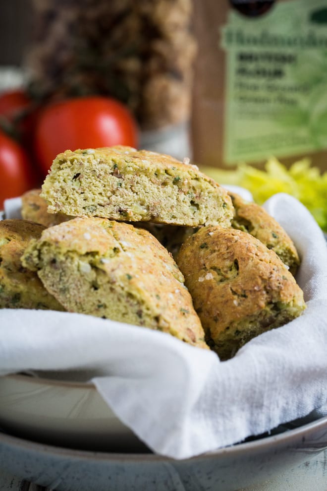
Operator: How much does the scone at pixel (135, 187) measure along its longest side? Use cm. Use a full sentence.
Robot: The longest visible dimension of the scone at pixel (135, 187) is 8.0 cm.
